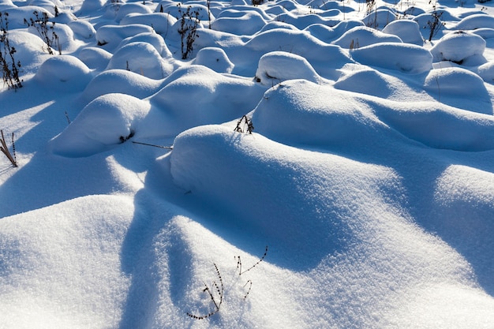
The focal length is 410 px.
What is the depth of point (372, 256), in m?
1.28
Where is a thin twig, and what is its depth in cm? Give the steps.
Pixel: (154, 145)
Opposite edges: (132, 141), (173, 148)
Apparent size = √((173 - 132)² + (148 - 141)²) = 42 px
True size ≈ 18.0 cm
Distance from the camera = focal length · true size / apparent size = 410 · 18.0 / 42 = 175.7 cm
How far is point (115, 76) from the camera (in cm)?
230.0
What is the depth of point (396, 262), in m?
1.27
